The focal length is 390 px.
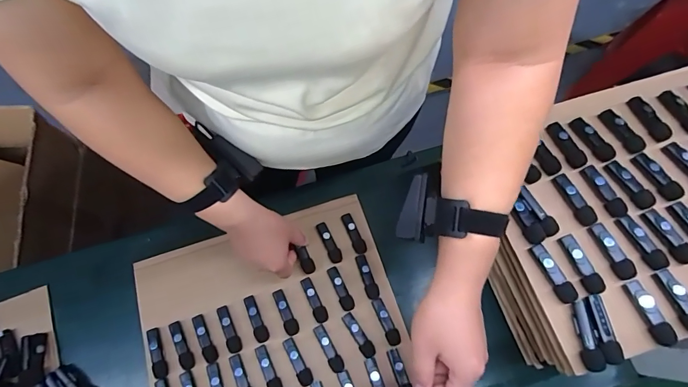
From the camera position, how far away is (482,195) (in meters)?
0.343

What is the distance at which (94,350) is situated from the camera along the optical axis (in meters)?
0.544

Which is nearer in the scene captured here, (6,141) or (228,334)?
(228,334)

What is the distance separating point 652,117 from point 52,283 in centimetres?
84.9

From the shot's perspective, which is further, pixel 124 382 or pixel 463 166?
pixel 124 382

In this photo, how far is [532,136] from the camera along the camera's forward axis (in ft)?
1.080

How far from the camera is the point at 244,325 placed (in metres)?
0.544

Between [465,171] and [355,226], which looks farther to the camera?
[355,226]

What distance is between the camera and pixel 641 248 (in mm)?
428

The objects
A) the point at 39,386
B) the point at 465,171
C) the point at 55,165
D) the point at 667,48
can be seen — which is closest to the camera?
the point at 465,171

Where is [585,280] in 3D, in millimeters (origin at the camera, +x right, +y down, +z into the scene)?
(257, 93, 418)

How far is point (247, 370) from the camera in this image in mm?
522

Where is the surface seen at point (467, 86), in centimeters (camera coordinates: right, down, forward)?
(10.8, -9.3, 34.2)

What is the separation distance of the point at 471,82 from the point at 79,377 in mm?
603

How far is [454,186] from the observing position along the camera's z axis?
0.366 metres

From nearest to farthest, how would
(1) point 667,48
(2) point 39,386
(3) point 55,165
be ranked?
1. (2) point 39,386
2. (3) point 55,165
3. (1) point 667,48

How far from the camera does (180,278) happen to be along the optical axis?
0.568 metres

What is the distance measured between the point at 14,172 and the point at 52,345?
1.595 ft

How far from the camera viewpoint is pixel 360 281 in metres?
0.567

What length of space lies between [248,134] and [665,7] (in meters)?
1.479

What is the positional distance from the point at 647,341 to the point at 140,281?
0.625 meters

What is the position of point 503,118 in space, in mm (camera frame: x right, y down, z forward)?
(132, -62, 326)

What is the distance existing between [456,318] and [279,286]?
0.287 meters
